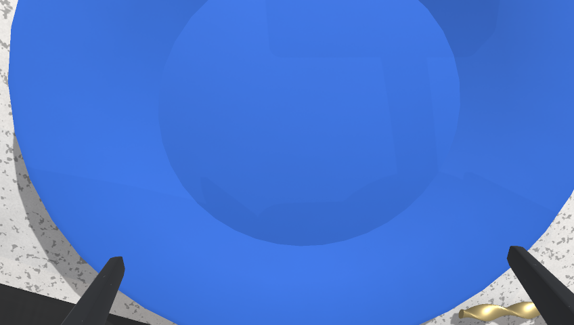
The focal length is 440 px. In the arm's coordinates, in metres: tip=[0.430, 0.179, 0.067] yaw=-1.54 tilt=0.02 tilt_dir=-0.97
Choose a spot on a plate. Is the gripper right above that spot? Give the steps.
Plate: at (297, 148)
Going straight down, the gripper lands at: (299, 147)
Gap right in the picture ≈ 0.000 m
Gap up in the picture ≈ -0.001 m
Picture right, in the arm's axes = (cos(yaw), sin(yaw)) = (cos(-1.54), sin(-1.54)) = (0.031, -1.000)
Picture up, in the arm's axes = (-sin(yaw), cos(yaw)) = (1.000, 0.031)
Move = gap right × picture right + gap up × picture up = 0.000 × (0.031, -1.000) + (-0.001) × (1.000, 0.031) = (-0.001, 0.000) m
Target = tip + move = (0.430, 0.179) + (-0.001, 0.000) = (0.429, 0.179) m
Length of the move = √((-0.001)² + 0.000²) = 0.001 m
Lined up (within 0.02 m)? 0.001 < 0.02, so yes
